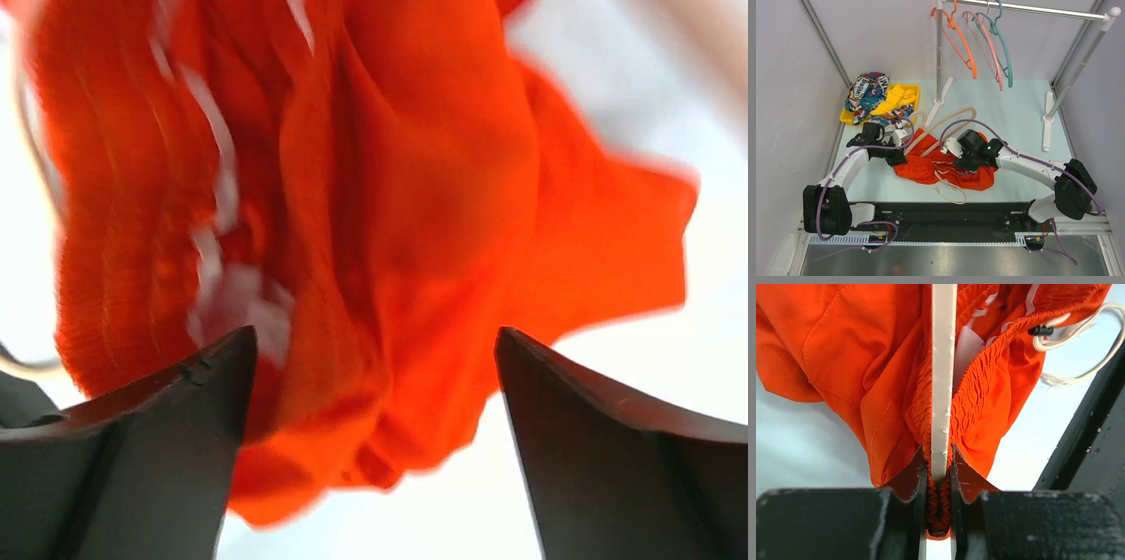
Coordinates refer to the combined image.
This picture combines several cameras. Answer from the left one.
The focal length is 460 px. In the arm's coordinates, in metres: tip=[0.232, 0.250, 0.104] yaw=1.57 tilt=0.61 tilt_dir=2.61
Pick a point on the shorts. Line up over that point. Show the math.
Shorts: at (386, 199)
Going straight down, the gripper lands at: (349, 298)
Offset right in the picture ~ 0.014 m
Offset up in the picture ~ 0.039 m
Picture right, in the arm's axes = (cos(yaw), sin(yaw)) = (cos(1.57), sin(1.57)) = (0.001, 1.000)
Picture up, in the arm's axes = (-sin(yaw), cos(yaw)) = (-1.000, 0.001)
Move = offset right * picture right + offset up * picture up = 0.014 * (0.001, 1.000) + 0.039 * (-1.000, 0.001) = (-0.039, 0.014) m
Goal = tip + move = (0.232, 0.250) + (-0.039, 0.014) = (0.193, 0.264) m
Length of the move = sqrt((-0.039)**2 + 0.014**2) = 0.041 m
Lined up before moving (within 0.02 m)? 0.041 >= 0.02, so no
